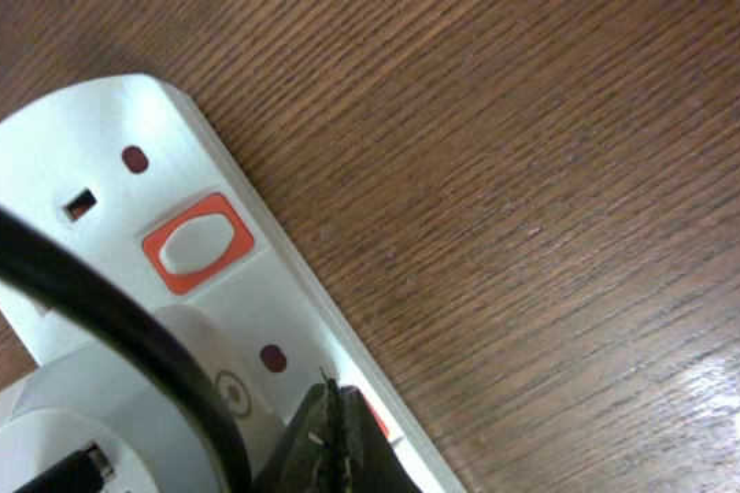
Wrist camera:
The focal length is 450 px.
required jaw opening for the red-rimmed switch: 0.015 metres
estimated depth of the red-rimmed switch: 0.100 metres
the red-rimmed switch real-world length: 0.022 metres
